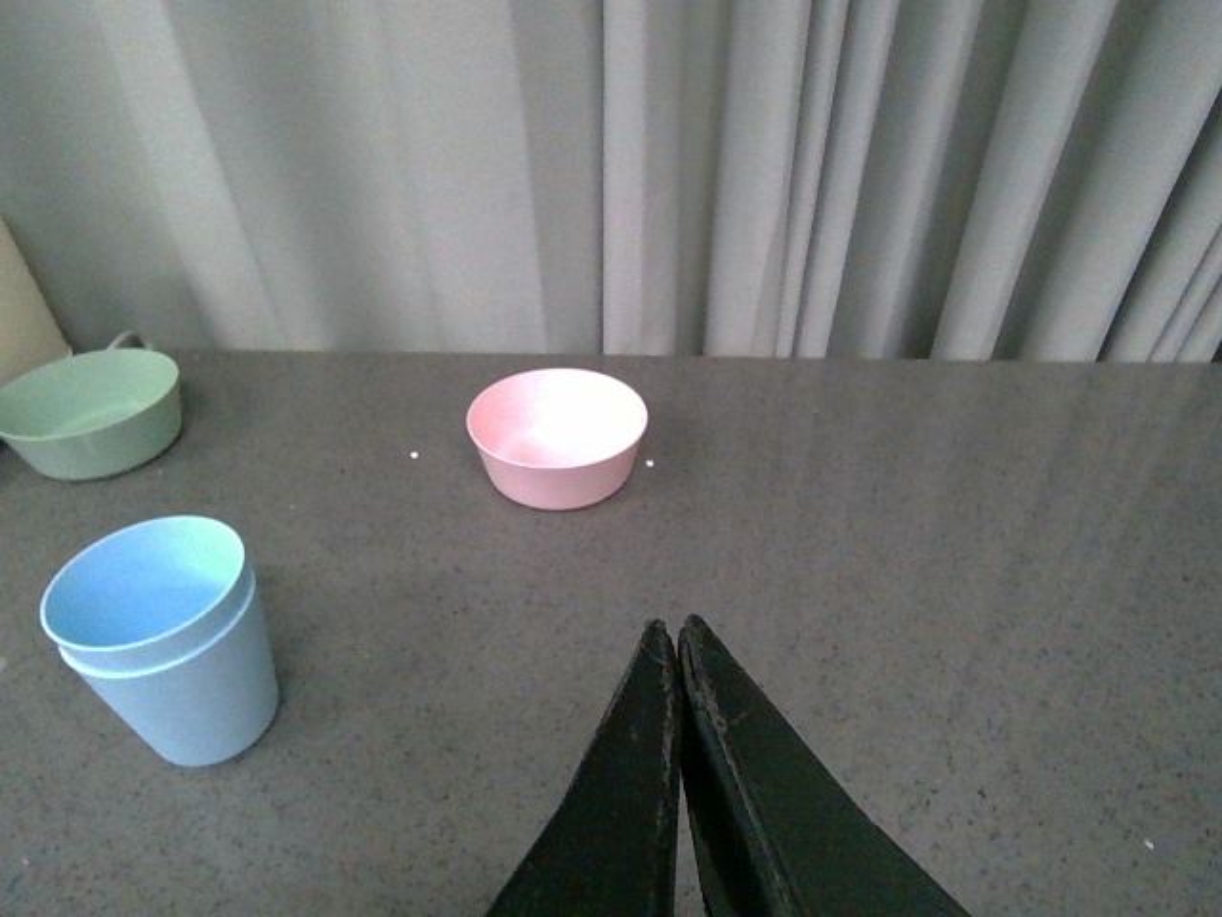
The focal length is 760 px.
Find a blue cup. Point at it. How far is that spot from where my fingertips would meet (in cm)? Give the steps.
Where the fingertips would meet: at (671, 638), depth ≈ 10.0 cm
Blue cup: at (155, 612), depth ≈ 34.3 cm
Forward = object depth − fingertip depth = 34.3 − 10.0 = 24.3 cm
Right of the fingertips ≈ -21.6 cm
Down from the fingertips ≈ 4.3 cm
Straight-line distance = √(forward² + right² + down²) = √(24.3² + (-21.6)² + 4.3²) = 32.8 cm
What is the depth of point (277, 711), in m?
0.371
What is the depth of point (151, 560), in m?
0.341
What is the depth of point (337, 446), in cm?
56.1
